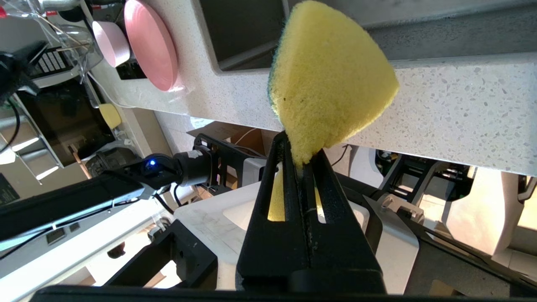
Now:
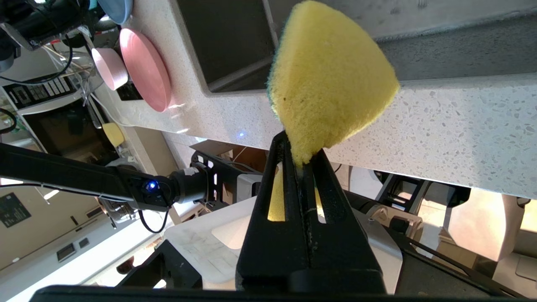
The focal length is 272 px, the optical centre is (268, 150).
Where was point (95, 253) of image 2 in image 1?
[87, 236]
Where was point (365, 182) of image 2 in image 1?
[366, 173]
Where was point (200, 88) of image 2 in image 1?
[210, 66]
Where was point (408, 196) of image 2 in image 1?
[410, 189]
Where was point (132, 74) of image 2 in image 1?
[136, 50]
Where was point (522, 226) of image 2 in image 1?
[520, 223]
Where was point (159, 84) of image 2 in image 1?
[165, 62]
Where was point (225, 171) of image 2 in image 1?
[230, 155]
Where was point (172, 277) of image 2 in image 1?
[185, 258]
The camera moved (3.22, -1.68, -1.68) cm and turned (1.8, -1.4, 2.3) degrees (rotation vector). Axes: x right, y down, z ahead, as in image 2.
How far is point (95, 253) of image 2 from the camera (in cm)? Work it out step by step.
Same point in image 1: (87, 236)
Lens distortion: small
With the camera's turn undone = (87, 236) rotated by (-1.8, 1.4, -2.3) degrees = (98, 251)
Parallax in x = 98 - 95 = 3 px, too small to triangulate
Estimated depth ≈ 308.4 cm
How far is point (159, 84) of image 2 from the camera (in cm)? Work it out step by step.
Same point in image 1: (165, 62)
Lens distortion: small
With the camera's turn undone = (165, 62) rotated by (-1.8, 1.4, -2.3) degrees = (170, 76)
Parallax in x = 170 - 159 = 11 px
Pixels from centre = 170 - 268 = -98 px
Depth = (focal length * move right - pixels from centre * move ahead) / parallax = (272 * 3.22 - (-98) * (-1.68)) / 11 = (875.84 - 164.64) / 11 = 711.2 / 11 = 64.7 cm
